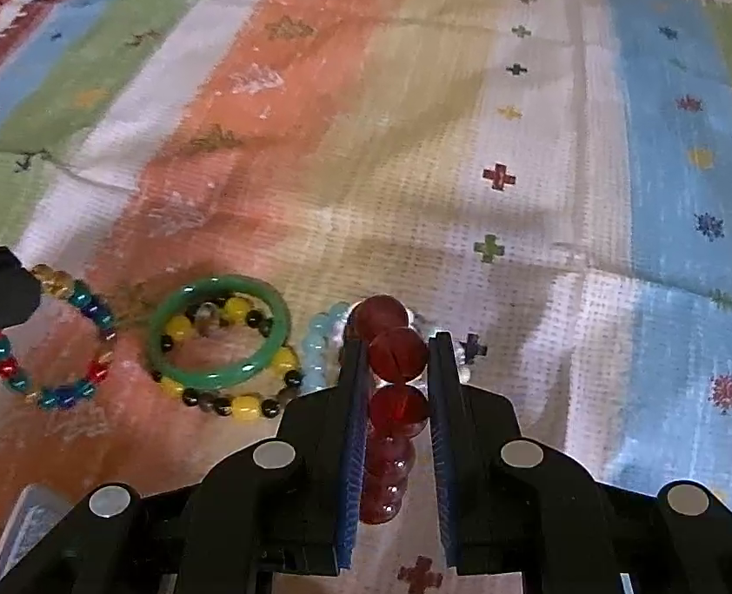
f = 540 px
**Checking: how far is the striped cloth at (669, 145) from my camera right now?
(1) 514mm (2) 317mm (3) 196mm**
(2)

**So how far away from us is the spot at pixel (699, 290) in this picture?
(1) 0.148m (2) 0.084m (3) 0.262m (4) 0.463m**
(3)

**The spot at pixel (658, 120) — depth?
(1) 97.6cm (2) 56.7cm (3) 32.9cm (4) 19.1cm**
(3)

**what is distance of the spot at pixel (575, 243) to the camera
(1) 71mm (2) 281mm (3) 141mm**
(2)

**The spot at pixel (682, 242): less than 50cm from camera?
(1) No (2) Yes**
(2)

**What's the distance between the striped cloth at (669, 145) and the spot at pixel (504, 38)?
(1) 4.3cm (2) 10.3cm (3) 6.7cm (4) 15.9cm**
(4)

